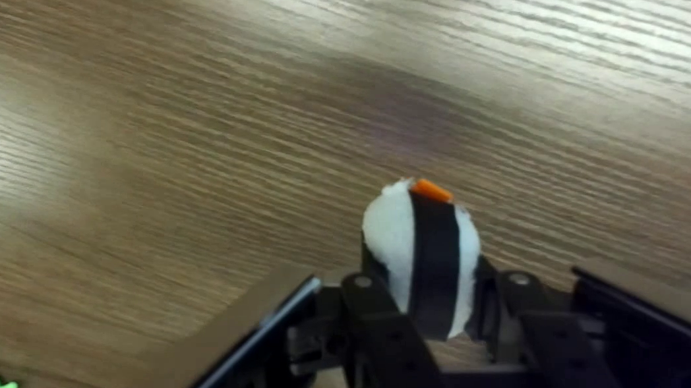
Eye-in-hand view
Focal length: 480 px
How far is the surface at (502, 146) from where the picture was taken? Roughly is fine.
Its depth is about 21 cm.
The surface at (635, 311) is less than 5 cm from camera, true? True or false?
false
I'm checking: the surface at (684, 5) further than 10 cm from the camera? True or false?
true
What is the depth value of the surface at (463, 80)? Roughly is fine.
Maybe 21 cm.
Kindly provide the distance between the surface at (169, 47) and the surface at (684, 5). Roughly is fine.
Roughly 21 cm.
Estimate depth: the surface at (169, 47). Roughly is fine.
The surface at (169, 47) sits about 21 cm away.
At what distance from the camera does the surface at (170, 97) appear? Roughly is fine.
I'd say 22 cm.
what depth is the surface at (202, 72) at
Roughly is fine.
I'd say 22 cm.
